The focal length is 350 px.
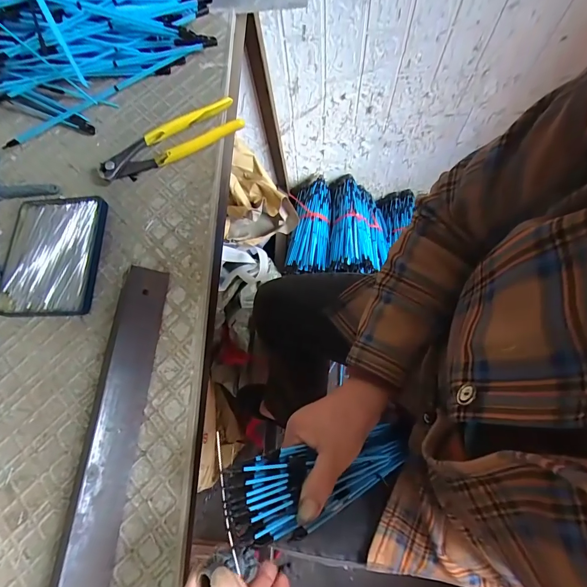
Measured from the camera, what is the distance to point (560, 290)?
7.28 inches

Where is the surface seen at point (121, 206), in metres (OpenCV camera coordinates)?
(-0.188, -0.095, 0.388)

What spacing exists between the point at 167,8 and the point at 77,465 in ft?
1.635

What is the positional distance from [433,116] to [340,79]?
246 mm

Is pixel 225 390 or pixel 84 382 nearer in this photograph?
pixel 84 382

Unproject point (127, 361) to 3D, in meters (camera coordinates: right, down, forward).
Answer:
(-0.148, 0.060, 0.315)

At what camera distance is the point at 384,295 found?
0.337 m

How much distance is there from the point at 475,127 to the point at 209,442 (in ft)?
3.405

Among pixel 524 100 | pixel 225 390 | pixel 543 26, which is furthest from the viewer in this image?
pixel 225 390

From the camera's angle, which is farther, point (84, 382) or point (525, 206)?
point (84, 382)

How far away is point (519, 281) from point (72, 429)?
371 mm

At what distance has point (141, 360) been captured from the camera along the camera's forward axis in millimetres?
323

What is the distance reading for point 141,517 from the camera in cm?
28.9

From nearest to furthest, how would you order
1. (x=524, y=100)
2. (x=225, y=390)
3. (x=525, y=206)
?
1. (x=525, y=206)
2. (x=524, y=100)
3. (x=225, y=390)

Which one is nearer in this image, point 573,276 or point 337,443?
point 573,276

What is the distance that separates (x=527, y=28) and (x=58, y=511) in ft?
3.103

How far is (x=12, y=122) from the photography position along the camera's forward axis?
17.43 inches

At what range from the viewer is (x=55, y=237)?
1.236ft

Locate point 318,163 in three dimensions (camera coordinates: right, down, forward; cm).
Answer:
(7.1, -37.3, 101.7)

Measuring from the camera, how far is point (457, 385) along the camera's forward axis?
0.771ft

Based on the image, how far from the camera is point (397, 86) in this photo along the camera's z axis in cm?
76.0

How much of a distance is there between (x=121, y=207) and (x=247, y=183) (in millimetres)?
552

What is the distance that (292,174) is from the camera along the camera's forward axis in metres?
1.069
